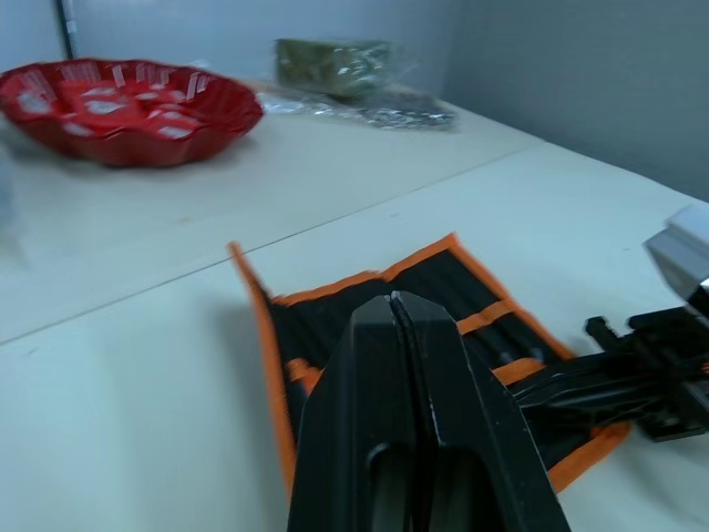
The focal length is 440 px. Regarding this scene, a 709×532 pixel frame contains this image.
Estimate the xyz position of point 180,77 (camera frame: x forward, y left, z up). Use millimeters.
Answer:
(505, 204, 219)

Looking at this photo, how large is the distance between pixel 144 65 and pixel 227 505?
499mm

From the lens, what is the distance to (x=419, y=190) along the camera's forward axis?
0.463 meters

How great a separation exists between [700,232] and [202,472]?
23.3cm

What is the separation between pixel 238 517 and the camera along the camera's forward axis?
0.577 ft

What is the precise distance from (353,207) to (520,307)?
18.6 centimetres

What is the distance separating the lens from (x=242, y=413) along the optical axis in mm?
214

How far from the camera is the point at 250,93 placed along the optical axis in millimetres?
481

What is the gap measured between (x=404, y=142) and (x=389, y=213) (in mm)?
224

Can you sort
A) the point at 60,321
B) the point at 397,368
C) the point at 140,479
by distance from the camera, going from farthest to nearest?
the point at 60,321
the point at 140,479
the point at 397,368

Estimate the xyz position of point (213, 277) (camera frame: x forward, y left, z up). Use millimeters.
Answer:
(301, 98, -9)

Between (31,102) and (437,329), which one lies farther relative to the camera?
(31,102)

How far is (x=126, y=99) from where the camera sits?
1.582ft

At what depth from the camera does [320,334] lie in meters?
0.243

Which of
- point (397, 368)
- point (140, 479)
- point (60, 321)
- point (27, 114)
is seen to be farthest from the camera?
point (27, 114)

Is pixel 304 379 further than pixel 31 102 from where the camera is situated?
No

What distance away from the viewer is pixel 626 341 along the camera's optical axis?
219 millimetres

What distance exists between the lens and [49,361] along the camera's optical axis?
0.232m

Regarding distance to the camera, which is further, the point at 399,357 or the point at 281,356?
the point at 281,356

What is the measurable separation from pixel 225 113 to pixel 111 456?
1.295ft

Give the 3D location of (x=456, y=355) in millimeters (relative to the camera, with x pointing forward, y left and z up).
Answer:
(68, -16, -14)

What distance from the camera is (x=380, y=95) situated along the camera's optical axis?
2.190 ft

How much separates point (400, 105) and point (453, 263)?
1.359 ft
